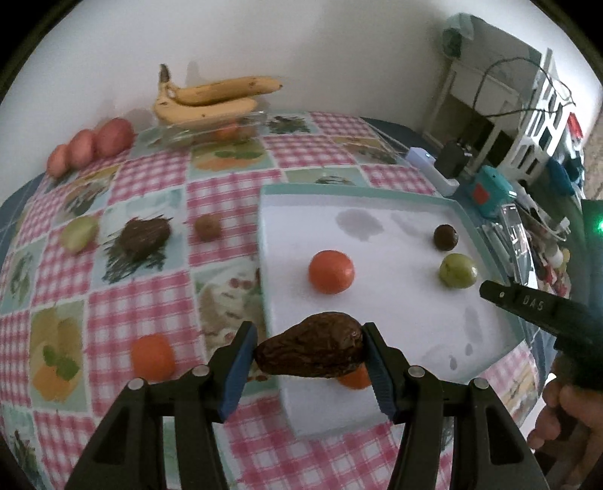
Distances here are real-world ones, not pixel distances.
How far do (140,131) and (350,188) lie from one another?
0.457m

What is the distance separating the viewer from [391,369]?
0.079 m

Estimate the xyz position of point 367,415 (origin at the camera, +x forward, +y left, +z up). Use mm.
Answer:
(154, -50, -122)

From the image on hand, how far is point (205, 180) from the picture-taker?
26.0 centimetres

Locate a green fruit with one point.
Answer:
(78, 232)

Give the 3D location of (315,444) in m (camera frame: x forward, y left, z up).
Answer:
(0.137, -0.008, -0.136)

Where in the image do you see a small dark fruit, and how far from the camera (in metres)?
[445, 236], 0.253 metres

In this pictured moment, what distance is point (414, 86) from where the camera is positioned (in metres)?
0.441

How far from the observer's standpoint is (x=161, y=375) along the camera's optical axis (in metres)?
0.129

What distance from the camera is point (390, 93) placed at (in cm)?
45.4

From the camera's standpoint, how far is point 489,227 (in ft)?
1.066

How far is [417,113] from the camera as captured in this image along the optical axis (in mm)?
520

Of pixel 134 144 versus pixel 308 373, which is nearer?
pixel 308 373

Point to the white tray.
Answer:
[379, 321]

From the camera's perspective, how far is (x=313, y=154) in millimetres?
325

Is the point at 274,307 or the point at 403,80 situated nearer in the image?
the point at 274,307

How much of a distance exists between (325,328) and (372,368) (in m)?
0.030

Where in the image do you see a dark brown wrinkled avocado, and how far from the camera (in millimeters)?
[312, 354], 104 millimeters

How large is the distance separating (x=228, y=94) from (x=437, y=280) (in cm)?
40.8

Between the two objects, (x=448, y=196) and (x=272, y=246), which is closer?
(x=272, y=246)

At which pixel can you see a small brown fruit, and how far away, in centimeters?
(207,227), 20.6 centimeters

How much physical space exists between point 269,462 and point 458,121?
0.884 m
